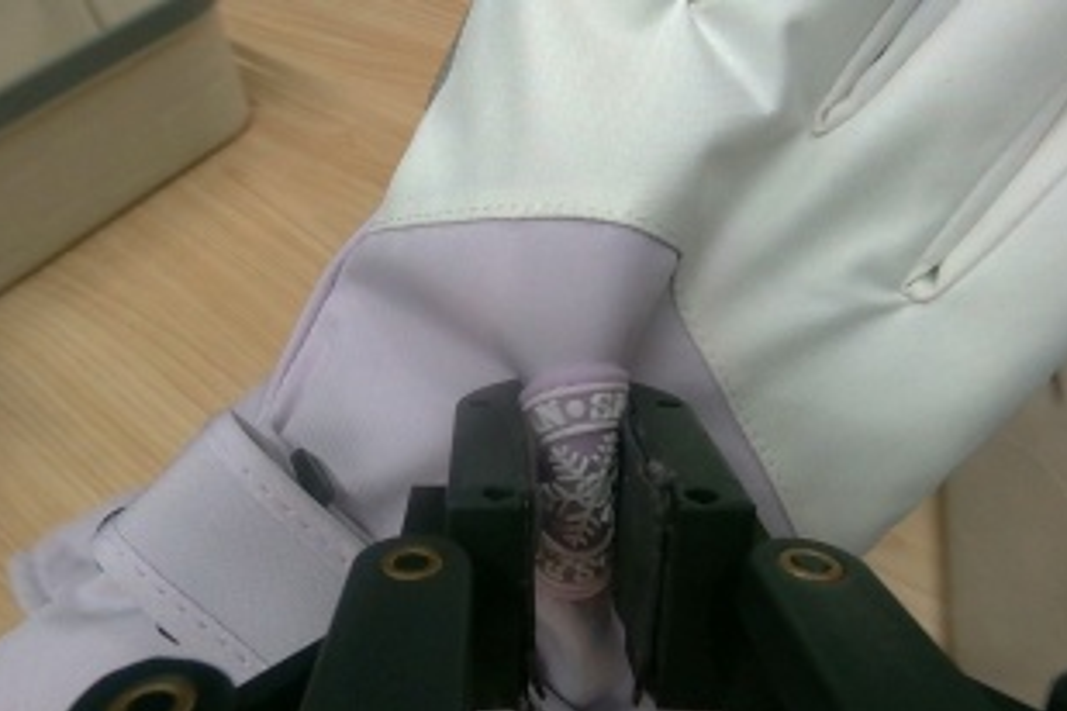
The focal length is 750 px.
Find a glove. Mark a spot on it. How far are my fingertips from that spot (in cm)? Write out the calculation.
Where the fingertips would meet: at (551, 457), depth ≈ 11.2 cm
Glove: at (806, 212), depth ≈ 10.9 cm
Ahead = object depth - fingertip depth = 10.9 - 11.2 = -0.3 cm
Right of the fingertips ≈ 3.7 cm
Down from the fingertips ≈ -3.6 cm
Straight-line distance = √(ahead² + right² + down²) = √((-0.3)² + 3.7² + (-3.6)²) = 5.2 cm
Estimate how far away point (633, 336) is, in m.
0.105
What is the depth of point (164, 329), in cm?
36.1
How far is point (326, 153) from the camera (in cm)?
43.2
